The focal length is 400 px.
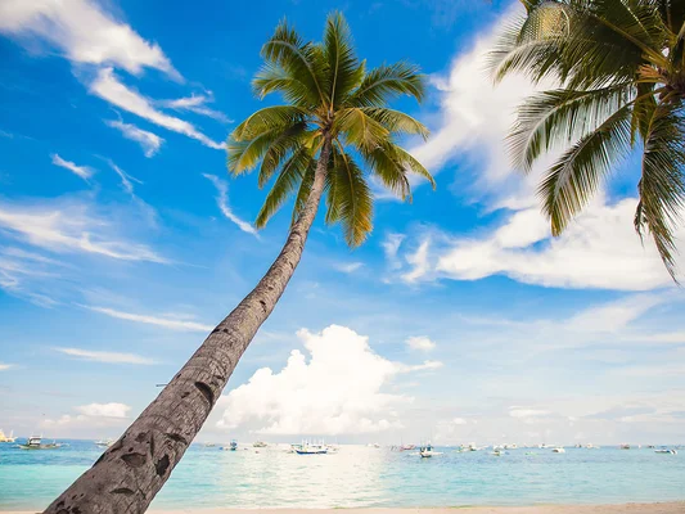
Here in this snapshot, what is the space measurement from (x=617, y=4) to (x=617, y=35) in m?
0.49

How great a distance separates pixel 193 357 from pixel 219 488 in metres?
27.7

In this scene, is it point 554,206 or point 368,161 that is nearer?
point 554,206

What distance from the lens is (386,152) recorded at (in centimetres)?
1044

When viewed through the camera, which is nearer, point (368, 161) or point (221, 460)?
point (368, 161)

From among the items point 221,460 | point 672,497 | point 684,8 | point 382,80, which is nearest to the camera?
point 684,8

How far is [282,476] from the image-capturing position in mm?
35114

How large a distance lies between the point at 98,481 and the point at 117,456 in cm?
21

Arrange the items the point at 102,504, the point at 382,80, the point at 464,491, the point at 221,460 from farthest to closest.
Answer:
the point at 221,460 > the point at 464,491 > the point at 382,80 > the point at 102,504

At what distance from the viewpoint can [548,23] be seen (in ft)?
18.7

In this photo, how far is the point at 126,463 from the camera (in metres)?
2.21

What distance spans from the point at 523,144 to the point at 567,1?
280cm

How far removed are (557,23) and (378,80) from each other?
5060mm

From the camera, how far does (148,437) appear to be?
241 centimetres

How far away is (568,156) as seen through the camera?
8.35 m

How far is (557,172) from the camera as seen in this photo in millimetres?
8596

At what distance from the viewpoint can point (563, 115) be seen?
8118 millimetres

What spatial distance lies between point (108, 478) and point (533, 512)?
51.8ft

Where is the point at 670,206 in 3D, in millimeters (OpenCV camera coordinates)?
(5960, -929, 7298)

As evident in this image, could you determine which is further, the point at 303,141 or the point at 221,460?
the point at 221,460

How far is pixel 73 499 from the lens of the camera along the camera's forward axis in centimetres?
191

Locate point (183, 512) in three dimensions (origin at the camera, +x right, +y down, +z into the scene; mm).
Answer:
(-5476, 8744, 13786)

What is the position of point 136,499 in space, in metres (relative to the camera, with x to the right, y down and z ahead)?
(-1.08, 1.27, 2.10)
